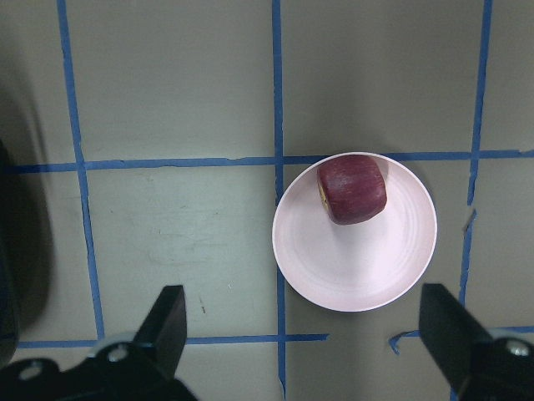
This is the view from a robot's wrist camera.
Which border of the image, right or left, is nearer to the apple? right
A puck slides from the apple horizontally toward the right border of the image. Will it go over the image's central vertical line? no
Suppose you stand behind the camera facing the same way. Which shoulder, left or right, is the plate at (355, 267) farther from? left
